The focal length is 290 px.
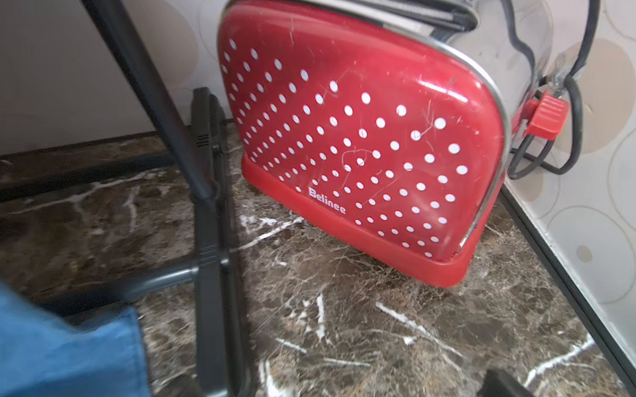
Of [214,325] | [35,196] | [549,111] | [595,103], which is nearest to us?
[549,111]

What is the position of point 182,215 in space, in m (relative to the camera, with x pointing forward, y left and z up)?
(0.357, 0.156, -0.020)

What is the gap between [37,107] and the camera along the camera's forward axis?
44.8cm

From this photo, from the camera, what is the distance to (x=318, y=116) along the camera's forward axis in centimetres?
22.2

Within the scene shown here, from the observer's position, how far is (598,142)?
27.9 cm

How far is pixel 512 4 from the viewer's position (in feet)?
0.671

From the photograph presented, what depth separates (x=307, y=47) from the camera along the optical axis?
7.72 inches

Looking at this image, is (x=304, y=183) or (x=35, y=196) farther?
(x=35, y=196)

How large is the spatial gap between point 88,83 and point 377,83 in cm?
43.9

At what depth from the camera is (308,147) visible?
251mm

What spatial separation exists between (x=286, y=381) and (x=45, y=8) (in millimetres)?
465

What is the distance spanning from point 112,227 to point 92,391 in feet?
0.541

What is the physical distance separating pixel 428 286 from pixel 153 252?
29.1 cm

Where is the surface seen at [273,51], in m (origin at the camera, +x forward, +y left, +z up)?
(0.215, 0.030, 0.095)

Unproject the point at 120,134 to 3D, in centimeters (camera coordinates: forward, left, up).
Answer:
(48.7, 30.2, 8.9)

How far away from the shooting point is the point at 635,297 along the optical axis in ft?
0.843

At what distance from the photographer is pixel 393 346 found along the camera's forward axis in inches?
9.76

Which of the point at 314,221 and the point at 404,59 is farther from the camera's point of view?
the point at 314,221

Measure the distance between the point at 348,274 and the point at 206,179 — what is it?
16.8cm

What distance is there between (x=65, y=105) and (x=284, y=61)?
408mm

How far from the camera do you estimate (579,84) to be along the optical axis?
11.44 inches

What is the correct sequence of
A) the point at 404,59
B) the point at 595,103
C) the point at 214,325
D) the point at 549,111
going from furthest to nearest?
the point at 595,103 → the point at 214,325 → the point at 549,111 → the point at 404,59
